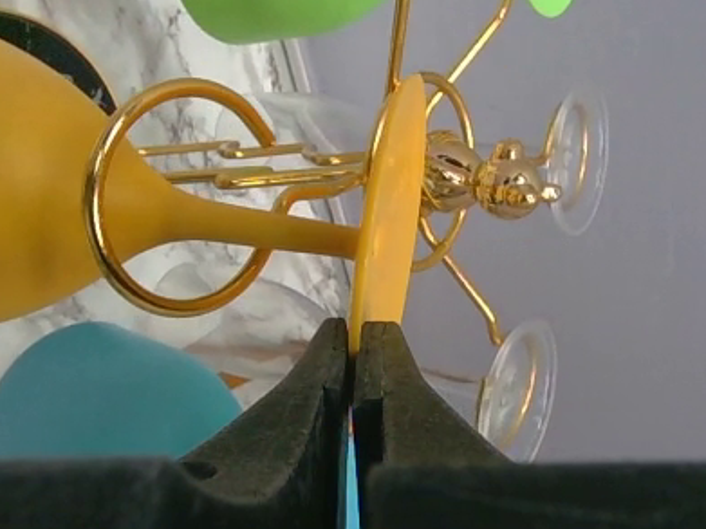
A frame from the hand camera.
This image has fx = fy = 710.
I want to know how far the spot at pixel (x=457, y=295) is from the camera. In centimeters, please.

66.4 centimeters or so.

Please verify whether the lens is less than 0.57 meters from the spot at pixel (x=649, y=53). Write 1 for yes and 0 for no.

1

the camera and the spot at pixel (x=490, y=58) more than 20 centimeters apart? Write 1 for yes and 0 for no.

1

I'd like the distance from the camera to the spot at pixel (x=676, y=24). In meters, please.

Maybe 0.430 meters.

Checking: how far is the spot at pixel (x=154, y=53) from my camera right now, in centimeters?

49.1 centimeters or so.

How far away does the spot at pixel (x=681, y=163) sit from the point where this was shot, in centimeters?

47.5 centimeters from the camera.

